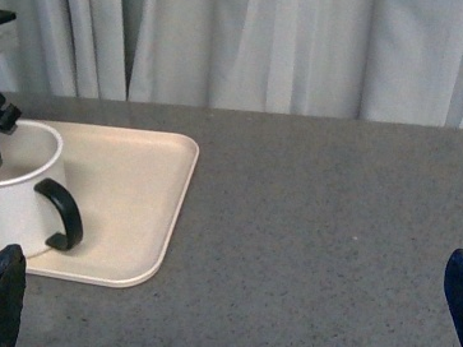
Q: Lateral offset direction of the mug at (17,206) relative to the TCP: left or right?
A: Left.
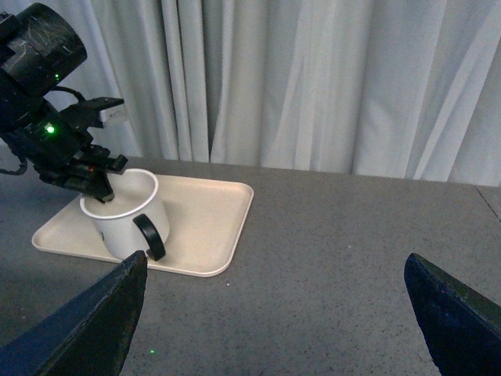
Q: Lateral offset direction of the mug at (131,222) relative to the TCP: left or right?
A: Left.
